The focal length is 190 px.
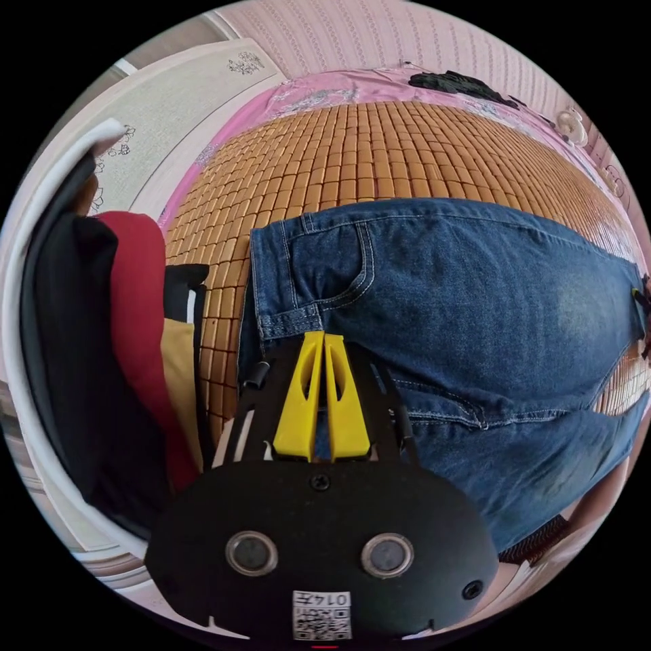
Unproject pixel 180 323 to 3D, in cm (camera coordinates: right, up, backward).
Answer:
(-14.2, 0.9, -15.1)

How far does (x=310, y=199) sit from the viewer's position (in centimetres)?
23.8

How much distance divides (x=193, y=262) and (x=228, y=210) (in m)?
0.12

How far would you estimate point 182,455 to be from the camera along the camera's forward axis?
0.445ft

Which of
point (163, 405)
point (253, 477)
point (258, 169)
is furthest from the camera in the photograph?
point (258, 169)

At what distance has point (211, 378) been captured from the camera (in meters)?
0.23

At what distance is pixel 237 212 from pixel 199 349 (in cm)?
23.6

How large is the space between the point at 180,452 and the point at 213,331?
159 mm

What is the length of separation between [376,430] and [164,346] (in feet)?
0.61

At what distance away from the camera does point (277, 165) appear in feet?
0.92

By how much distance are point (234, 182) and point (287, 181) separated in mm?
152

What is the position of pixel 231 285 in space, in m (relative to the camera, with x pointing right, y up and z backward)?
(-0.134, 0.065, -0.241)

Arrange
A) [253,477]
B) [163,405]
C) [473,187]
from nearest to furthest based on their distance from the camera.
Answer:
[253,477], [163,405], [473,187]

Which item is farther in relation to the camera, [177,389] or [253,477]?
[177,389]

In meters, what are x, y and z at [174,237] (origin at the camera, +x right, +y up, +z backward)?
(-0.358, 0.221, -0.324)

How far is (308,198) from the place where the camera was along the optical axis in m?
0.24

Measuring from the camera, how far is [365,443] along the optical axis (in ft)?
0.20

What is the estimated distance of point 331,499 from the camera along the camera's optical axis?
0.04 meters

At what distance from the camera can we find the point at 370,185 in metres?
0.22

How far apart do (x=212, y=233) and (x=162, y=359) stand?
25.4 cm

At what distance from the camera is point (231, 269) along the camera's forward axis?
24.7 cm

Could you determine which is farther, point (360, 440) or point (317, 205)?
point (317, 205)

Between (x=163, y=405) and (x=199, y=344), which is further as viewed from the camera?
(x=199, y=344)
